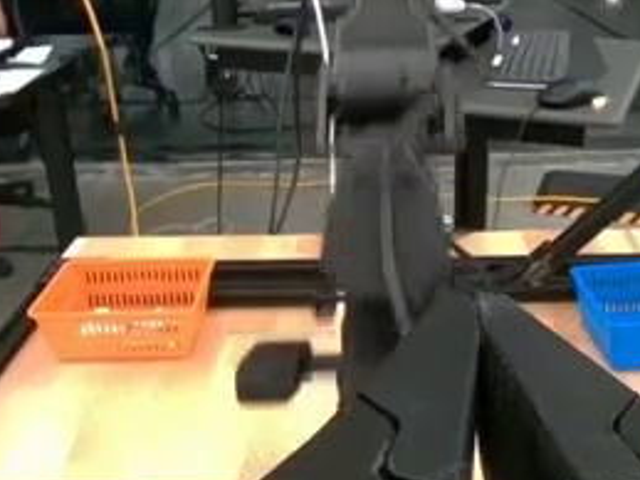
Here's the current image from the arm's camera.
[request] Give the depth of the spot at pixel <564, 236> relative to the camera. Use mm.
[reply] 832 mm
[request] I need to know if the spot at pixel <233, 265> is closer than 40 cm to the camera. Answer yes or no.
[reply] no
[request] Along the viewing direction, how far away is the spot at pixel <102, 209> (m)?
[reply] 3.040 m
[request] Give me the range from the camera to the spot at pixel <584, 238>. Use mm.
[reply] 816 mm
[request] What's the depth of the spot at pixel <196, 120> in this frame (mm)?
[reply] 3525 mm
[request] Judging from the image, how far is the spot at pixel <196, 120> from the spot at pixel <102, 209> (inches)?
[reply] 27.0 in
